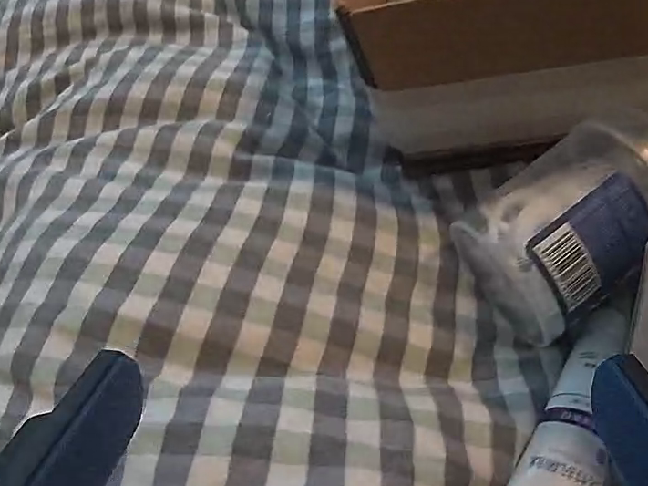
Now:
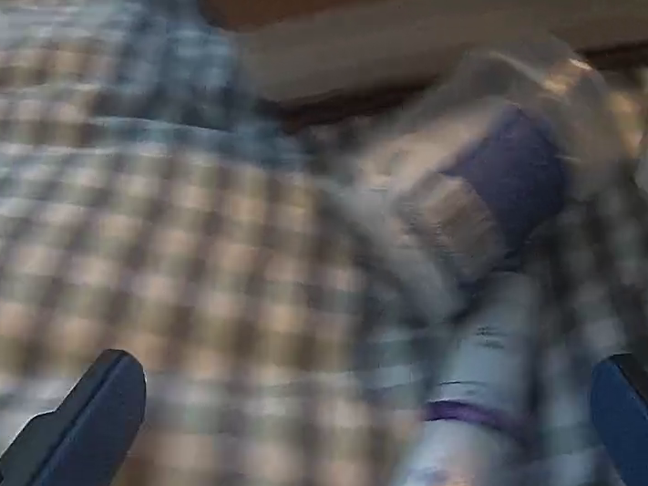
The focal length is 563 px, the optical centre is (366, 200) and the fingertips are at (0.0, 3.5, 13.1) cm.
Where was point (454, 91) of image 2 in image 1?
[563, 154]
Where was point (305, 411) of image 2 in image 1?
[448, 409]
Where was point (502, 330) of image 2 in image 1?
[599, 354]
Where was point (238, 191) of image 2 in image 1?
[376, 228]
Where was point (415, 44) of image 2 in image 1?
[531, 112]
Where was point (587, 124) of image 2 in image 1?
out of view
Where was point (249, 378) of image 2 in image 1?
[396, 382]
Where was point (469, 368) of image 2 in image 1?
[575, 382]
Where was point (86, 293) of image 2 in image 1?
[254, 304]
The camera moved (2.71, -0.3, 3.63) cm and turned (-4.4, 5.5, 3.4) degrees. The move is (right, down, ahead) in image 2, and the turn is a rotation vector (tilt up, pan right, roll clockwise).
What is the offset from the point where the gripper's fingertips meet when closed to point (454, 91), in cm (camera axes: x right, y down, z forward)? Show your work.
Same point in image 1: (563, 154)
Lens distortion: too large to triangulate
Depth ≈ 17.7 cm
Right of the camera = (x - centre x) * depth / focal length = (454 - 366) * 17.7 / 563 = 2.8 cm
Down from the camera = (y - centre y) * depth / focal length = (91 - 200) * 17.7 / 563 = -3.4 cm
Offset = (right, down, depth) - fingertips = (2.8, -3.4, 17.7) - (0.0, 3.5, 13.1) = (2.8, -6.9, 4.6) cm
Between the fingers? no
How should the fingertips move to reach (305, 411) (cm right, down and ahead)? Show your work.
Same point in image 1: (448, 409)
Lens distortion: too large to triangulate
Depth ≈ 13.6 cm
Right of the camera ≈ -1.5 cm
Down from the camera ≈ 5.4 cm
Offset = (right, down, depth) - fingertips = (-1.5, 5.4, 13.6) - (0.0, 3.5, 13.1) = (-1.5, 1.9, 0.5) cm
Between the fingers? no
